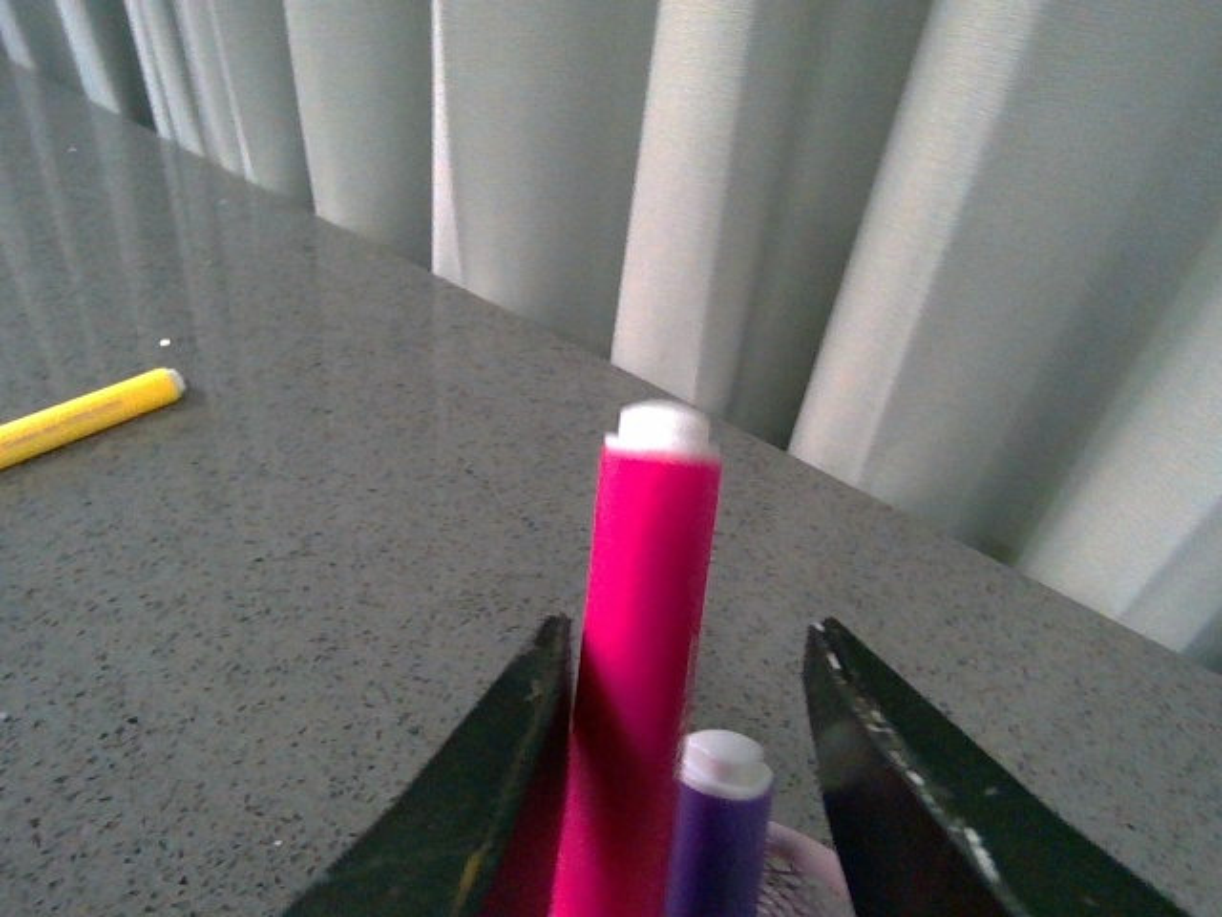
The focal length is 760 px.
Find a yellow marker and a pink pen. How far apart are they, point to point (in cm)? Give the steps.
Yellow marker: pixel (79, 419), depth ≈ 32.4 cm
Pink pen: pixel (659, 469), depth ≈ 8.1 cm
Offset in the image plane ≈ 23.5 cm
Depth offset = 32.4 - 8.1 = 24.3 cm
Distance = √(offset in the image plane² + depth offset²) = √(23.5² + 24.3²) = 33.8 cm
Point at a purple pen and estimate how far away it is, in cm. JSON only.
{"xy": [722, 778], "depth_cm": 10.4}
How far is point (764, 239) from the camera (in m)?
0.375
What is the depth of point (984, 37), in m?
0.248
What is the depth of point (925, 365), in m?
0.325
